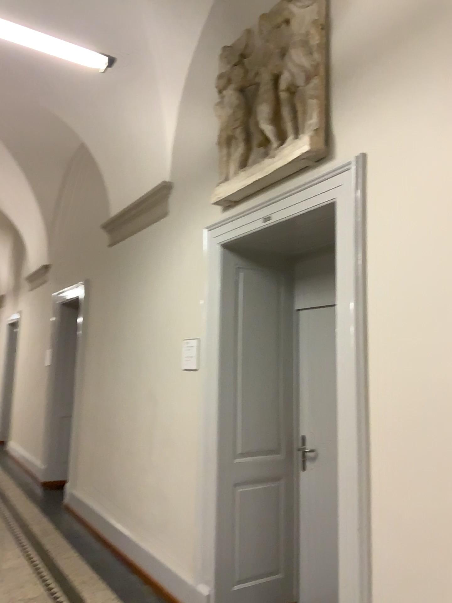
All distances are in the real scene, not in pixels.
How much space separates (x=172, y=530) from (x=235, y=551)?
542 millimetres

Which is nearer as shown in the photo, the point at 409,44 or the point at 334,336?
the point at 409,44

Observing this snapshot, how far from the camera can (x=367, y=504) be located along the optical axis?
205 cm

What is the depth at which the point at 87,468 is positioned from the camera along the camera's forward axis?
4445mm

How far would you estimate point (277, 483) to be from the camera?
328cm

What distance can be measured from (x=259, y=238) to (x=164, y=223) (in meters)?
1.21

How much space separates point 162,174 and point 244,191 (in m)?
1.23

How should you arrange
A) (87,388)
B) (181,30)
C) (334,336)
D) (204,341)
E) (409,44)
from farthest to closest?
(87,388) > (181,30) > (204,341) > (334,336) > (409,44)

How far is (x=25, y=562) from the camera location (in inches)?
149

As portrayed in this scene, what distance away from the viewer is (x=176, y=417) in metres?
3.56

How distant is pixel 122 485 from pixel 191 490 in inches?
49.1

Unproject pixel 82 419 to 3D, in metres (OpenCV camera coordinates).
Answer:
(-1.28, 1.12, 4.51)

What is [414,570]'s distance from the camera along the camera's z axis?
1867 millimetres

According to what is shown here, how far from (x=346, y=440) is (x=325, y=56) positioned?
1.86 m

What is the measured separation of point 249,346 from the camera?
10.9ft

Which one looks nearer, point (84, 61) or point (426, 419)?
point (426, 419)

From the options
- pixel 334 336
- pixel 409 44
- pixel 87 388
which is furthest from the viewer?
pixel 87 388

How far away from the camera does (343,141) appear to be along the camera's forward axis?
7.87ft

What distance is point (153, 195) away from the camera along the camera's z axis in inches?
159

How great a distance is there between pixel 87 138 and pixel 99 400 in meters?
2.54

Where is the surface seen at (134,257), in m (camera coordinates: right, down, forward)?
(-0.84, -0.35, 4.64)

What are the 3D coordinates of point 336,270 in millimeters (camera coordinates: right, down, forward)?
(512, -110, 2303)

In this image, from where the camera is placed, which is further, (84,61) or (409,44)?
(84,61)
